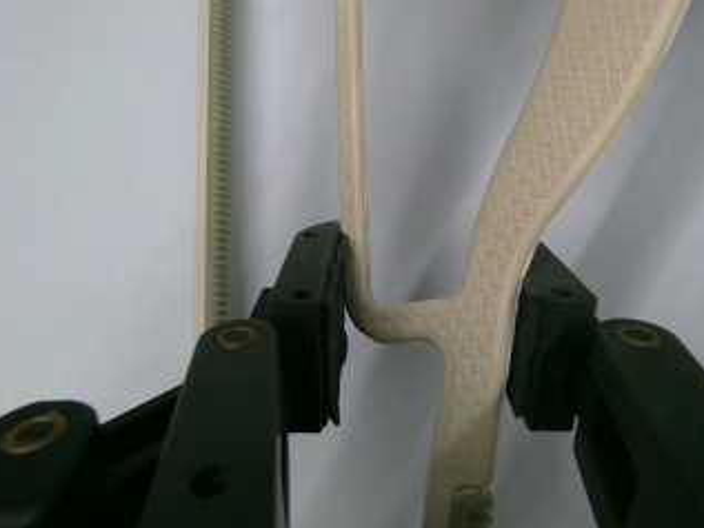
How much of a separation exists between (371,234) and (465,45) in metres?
0.06

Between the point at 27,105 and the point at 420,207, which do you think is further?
the point at 27,105

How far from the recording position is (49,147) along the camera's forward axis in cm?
16.3

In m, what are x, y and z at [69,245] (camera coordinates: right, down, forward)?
(-0.088, -0.006, 0.156)

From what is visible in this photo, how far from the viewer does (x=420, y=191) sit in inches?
5.44

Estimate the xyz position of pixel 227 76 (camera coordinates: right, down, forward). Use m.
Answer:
(-0.039, -0.060, 0.156)

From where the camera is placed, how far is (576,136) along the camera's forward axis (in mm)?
67

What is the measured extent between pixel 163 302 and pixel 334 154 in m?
0.07

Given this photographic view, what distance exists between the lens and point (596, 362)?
7.1 cm

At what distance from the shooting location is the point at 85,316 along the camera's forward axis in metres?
0.15

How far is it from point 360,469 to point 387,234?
65 mm

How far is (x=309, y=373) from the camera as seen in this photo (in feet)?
0.26

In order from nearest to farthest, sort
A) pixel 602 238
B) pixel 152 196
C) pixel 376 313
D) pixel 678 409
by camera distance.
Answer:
pixel 678 409 < pixel 376 313 < pixel 602 238 < pixel 152 196

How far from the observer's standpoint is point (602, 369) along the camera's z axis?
68 mm

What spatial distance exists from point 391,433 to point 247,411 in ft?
0.25

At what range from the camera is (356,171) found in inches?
4.00

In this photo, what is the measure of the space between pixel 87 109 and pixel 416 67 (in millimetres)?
108

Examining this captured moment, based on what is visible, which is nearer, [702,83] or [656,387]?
[656,387]

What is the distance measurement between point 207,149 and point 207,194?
1.5cm

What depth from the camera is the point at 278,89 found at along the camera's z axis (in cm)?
15.2

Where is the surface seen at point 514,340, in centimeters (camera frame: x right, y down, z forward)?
(2.9, 1.3, 8.3)

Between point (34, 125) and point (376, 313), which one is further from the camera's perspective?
point (34, 125)

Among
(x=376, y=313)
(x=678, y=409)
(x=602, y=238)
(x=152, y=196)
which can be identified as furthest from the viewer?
(x=152, y=196)
